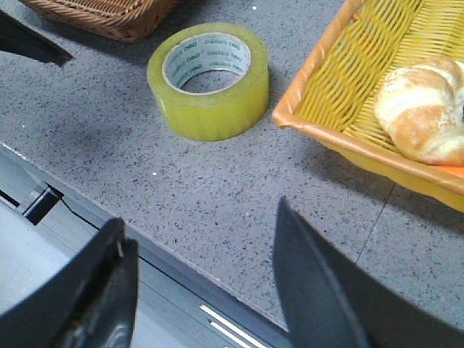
How far is the croissant at 421,97 from the end of the gripper fingers?
25.5 cm

hmm, the tape at 220,113... left of my hand or right?
right

What is the depth gap between the gripper fingertips and the yellow basket at 408,12, along the approach direction only?
34.2 cm

Operator question: how far should I jog the arm left/right and up/down to center on the yellow basket at 408,12?
20.5 cm right, 2.9 cm up

how far till the fingertips are even with the tape at 220,113
24.9 cm

